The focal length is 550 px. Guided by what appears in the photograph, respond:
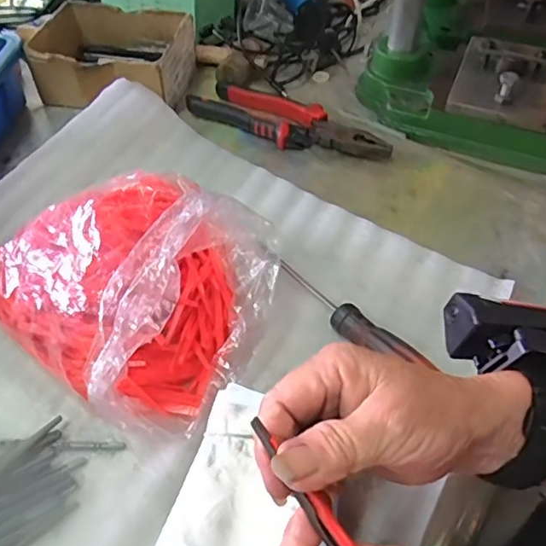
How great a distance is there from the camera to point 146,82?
574 mm

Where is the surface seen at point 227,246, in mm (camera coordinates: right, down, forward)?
(-33, -19, 396)

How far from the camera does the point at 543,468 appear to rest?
0.911 feet

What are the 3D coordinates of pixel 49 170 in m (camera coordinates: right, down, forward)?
(-0.207, -0.095, 0.503)

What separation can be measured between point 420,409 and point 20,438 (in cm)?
26.9

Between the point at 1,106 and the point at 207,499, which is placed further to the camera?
the point at 1,106

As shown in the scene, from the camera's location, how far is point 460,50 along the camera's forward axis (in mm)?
675

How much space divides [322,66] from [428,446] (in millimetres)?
575

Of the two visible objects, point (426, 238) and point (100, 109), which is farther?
point (100, 109)

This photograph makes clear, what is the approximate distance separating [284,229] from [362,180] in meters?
0.108

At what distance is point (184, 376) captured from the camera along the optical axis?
1.277 feet

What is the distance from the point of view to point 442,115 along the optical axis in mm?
583

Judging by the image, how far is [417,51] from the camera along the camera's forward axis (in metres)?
0.621

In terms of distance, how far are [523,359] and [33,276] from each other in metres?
0.317

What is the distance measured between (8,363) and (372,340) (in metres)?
0.267

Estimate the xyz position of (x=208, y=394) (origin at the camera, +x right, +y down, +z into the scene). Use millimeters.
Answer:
(-43, 82, 373)

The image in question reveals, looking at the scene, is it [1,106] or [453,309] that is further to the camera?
[1,106]

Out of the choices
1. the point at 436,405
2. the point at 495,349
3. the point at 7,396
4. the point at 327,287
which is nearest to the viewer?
the point at 436,405

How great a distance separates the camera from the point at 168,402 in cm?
37.4

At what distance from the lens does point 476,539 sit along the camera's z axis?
346mm

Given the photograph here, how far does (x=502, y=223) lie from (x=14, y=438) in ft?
1.431

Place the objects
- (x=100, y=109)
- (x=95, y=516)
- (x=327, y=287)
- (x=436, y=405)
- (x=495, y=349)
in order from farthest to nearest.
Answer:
(x=100, y=109)
(x=327, y=287)
(x=95, y=516)
(x=495, y=349)
(x=436, y=405)

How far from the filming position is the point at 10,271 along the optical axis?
40.6 cm
